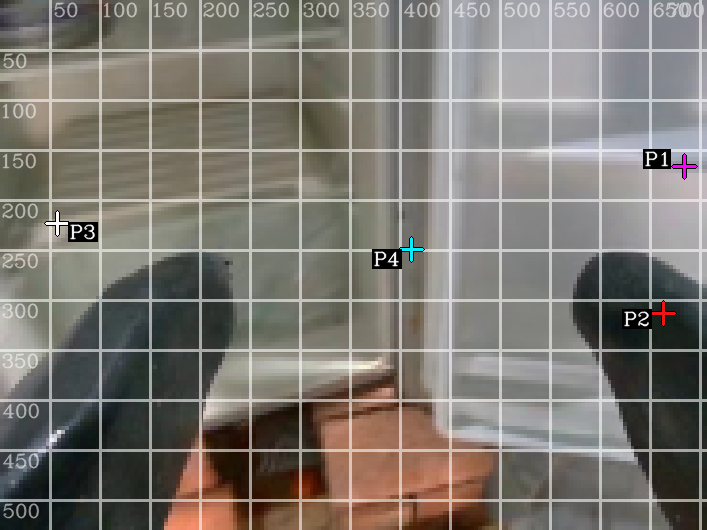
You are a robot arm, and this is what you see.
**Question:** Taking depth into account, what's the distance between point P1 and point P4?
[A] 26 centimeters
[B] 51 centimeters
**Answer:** A

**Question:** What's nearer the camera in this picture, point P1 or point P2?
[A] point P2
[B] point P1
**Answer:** A

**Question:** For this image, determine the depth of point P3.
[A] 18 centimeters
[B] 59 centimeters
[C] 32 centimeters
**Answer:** B

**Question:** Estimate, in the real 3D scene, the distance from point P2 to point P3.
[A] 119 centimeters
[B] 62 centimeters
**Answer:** B

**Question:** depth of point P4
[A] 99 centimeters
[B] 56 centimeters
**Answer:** B

